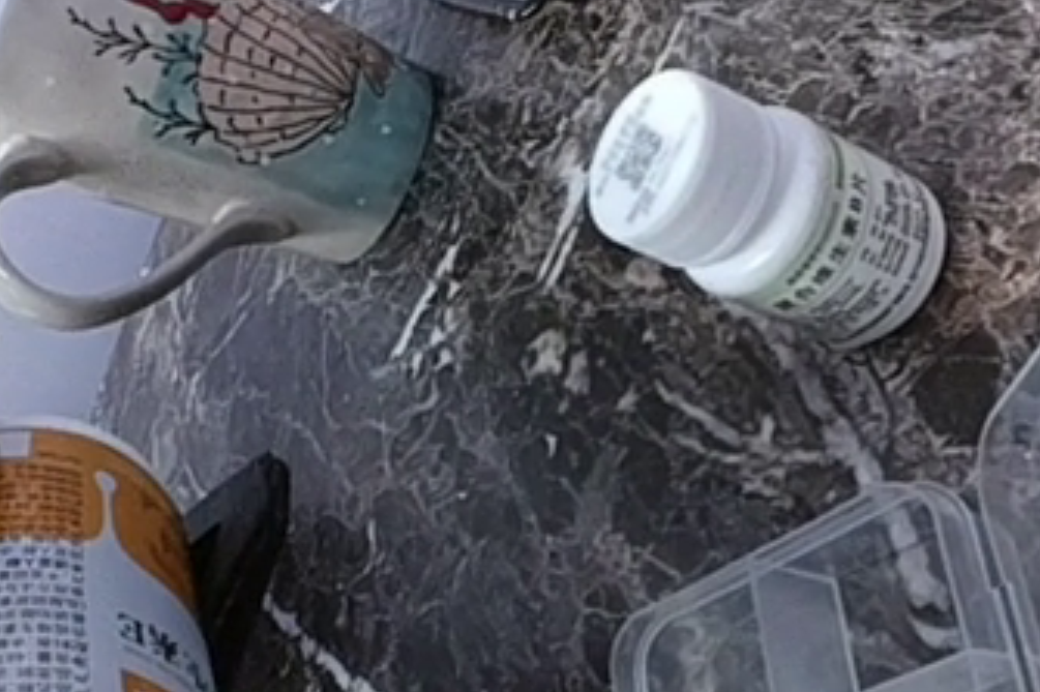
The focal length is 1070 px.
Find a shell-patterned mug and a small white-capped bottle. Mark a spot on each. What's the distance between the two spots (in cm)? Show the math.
Shell-patterned mug: at (153, 79), depth: about 26.6 cm
Small white-capped bottle: at (802, 228), depth: about 14.2 cm
Offset in the image plane: about 17.0 cm
Depth offset = 26.6 - 14.2 = 12.4 cm
Total distance = sqrt(offset in the image plane^2 + depth offset^2) = sqrt(17.0^2 + 12.4^2) = 21.0 cm
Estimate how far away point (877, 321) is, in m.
0.159
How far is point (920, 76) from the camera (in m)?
0.174
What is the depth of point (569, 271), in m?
0.242
